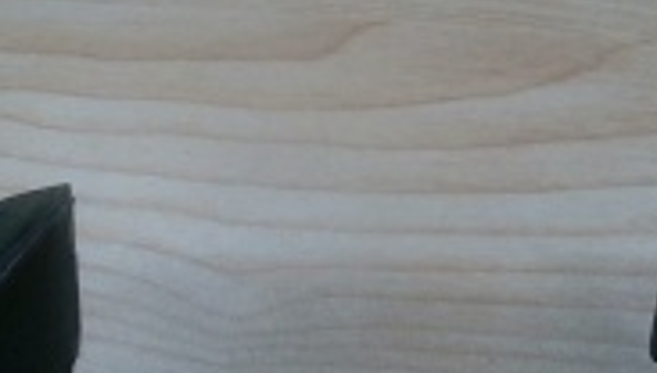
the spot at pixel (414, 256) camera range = 136mm
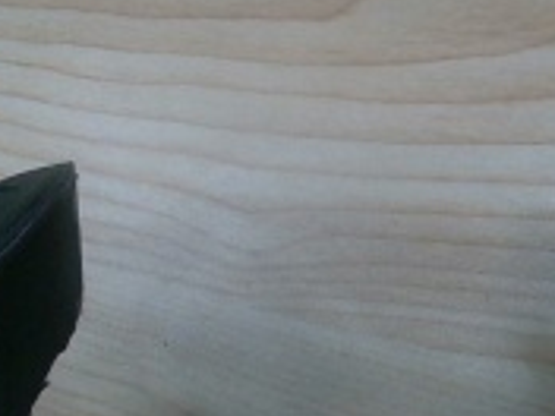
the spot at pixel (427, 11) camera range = 156mm
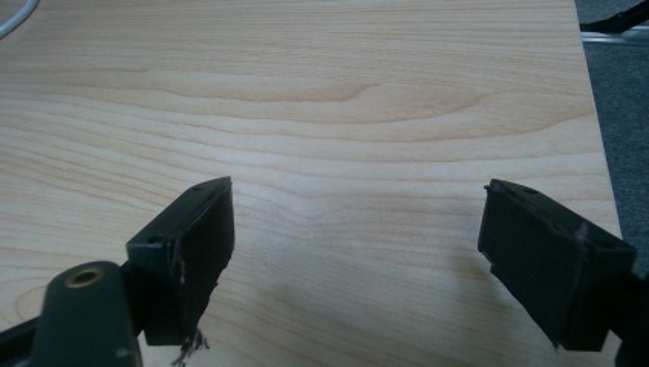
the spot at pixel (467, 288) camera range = 103mm
